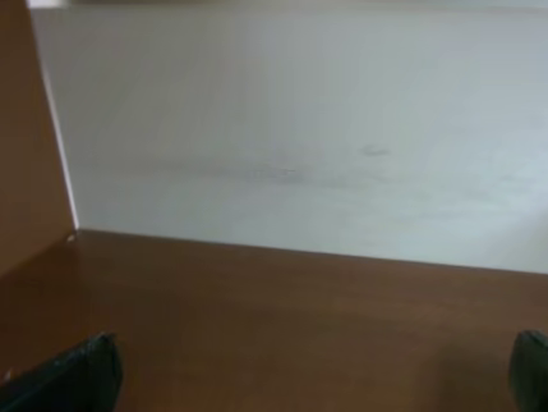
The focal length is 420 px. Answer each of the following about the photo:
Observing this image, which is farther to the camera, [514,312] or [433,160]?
[433,160]

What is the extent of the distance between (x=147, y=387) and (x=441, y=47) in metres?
0.52

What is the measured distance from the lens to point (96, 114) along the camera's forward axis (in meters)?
0.69

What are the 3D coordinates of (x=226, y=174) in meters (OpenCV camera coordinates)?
(-0.071, -0.049, 0.662)

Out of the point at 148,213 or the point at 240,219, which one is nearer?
the point at 240,219

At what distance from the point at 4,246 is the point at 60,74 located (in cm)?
27.0

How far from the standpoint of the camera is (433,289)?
1.827 ft

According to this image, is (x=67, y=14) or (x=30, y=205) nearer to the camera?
(x=67, y=14)

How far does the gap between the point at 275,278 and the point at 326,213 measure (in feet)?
0.42

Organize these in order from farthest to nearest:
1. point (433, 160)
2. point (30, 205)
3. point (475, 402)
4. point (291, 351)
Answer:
1. point (30, 205)
2. point (433, 160)
3. point (291, 351)
4. point (475, 402)

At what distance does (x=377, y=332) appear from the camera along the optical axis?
48.4 centimetres

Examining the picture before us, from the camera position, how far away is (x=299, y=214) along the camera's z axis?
0.65 m

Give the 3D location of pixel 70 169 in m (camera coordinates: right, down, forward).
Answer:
(-0.340, -0.061, 0.741)

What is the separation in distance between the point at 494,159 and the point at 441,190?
0.272 ft

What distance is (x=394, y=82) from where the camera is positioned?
21.21 inches

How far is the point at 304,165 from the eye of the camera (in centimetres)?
62.0

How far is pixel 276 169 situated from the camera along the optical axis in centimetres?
63.5

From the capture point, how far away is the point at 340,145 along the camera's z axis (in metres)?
0.59

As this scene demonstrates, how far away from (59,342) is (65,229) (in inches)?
11.98

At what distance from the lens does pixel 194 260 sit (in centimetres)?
66.7

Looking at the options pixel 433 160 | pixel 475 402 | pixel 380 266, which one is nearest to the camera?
pixel 475 402

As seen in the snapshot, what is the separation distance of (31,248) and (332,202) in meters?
0.48

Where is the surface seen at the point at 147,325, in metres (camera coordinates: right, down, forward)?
(-0.151, 0.145, 0.522)
